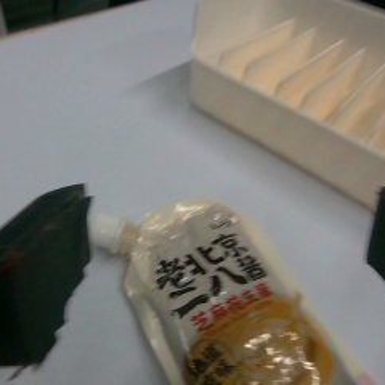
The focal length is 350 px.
Q1. Checking: how far is the pouch seen at (227, 296) from my camera right now in m?
A1. 0.175

Q2. Would the point at (297, 76) be more than 0.6 m from the camera in this shot? Answer yes or no.
A2. No

Q3. At what distance from the camera does the point at (270, 77) appear in m?
A3. 0.272

